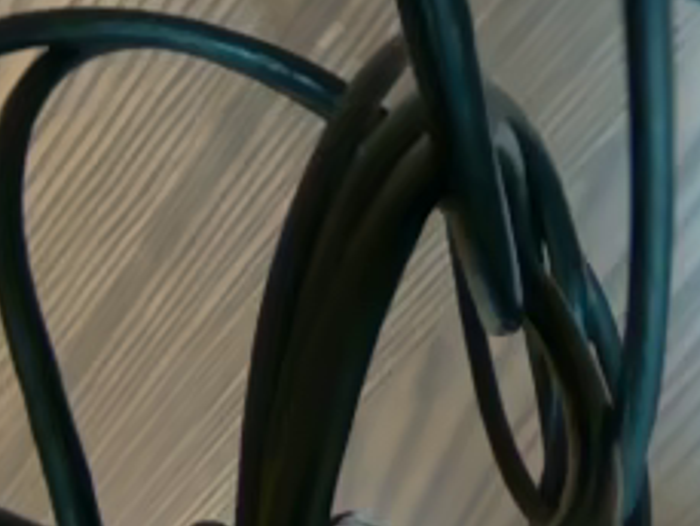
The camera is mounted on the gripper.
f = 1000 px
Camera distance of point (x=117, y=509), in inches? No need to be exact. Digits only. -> 14
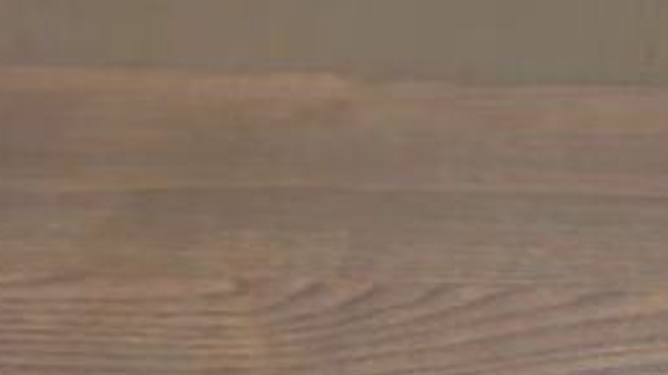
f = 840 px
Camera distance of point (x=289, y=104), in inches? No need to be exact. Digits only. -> 23
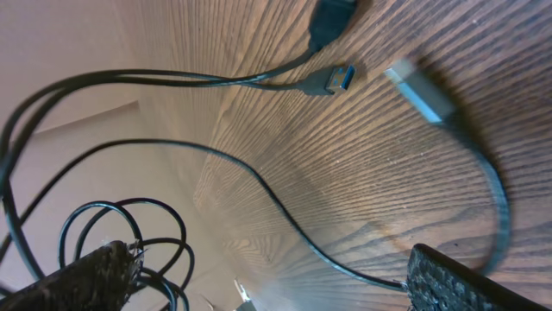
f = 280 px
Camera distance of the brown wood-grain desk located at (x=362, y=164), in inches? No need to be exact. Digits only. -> 7
